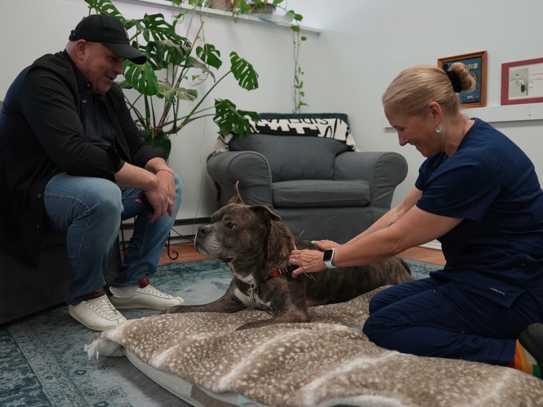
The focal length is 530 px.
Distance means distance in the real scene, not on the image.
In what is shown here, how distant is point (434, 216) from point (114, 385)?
1.14 metres

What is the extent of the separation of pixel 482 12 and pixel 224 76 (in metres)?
2.12

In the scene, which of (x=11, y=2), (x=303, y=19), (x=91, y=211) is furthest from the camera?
(x=303, y=19)

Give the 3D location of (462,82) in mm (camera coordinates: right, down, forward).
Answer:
(599, -380, 1666)

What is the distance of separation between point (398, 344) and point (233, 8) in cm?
376

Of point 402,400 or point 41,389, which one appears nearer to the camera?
point 402,400

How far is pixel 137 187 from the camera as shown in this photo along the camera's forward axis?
233 cm

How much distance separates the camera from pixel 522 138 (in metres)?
3.88

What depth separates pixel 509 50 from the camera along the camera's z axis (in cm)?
389

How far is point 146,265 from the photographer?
2610 mm

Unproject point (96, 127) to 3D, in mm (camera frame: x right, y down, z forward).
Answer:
(-832, -359, 2513)

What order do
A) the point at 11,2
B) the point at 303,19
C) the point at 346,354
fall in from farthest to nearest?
the point at 303,19 > the point at 11,2 > the point at 346,354

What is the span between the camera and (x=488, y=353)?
1.62 meters

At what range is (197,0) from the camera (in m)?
4.45

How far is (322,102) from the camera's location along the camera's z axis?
5.51m

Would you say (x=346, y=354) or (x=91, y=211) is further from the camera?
(x=91, y=211)

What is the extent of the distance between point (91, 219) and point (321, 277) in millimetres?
989

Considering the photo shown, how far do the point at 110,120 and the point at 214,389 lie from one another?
62.2 inches

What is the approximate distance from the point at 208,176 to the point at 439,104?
338 centimetres

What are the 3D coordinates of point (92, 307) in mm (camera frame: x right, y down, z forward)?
(-773, 450, 2291)

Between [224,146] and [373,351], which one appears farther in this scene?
[224,146]

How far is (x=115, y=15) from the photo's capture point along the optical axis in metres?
3.66

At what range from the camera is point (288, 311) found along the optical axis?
6.68 ft
